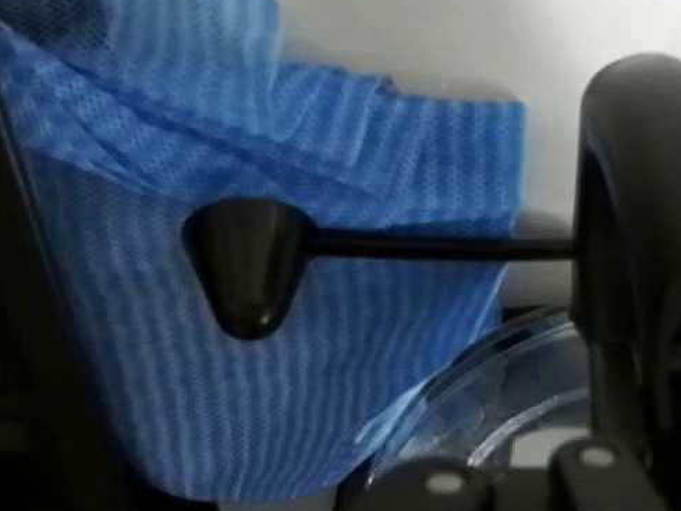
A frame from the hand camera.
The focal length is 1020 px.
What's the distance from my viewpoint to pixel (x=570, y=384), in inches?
10.8 inches

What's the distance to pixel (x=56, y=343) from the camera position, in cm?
28.4 centimeters

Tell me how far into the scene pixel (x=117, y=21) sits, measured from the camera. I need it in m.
0.264 meters

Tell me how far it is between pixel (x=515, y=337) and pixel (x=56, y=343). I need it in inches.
4.8 inches

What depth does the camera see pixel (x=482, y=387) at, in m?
0.286 meters

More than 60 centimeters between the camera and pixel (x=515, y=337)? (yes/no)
no

